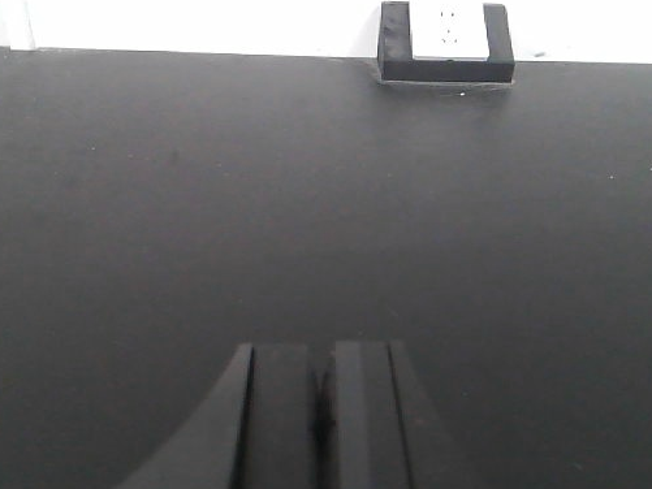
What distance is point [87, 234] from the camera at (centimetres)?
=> 43.4 cm
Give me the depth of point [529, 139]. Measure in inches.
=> 23.5 in
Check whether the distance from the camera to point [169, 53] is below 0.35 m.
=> nope
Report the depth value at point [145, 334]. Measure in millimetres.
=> 350 mm
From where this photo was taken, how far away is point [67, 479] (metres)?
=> 0.273 m
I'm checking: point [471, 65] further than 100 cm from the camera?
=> nope
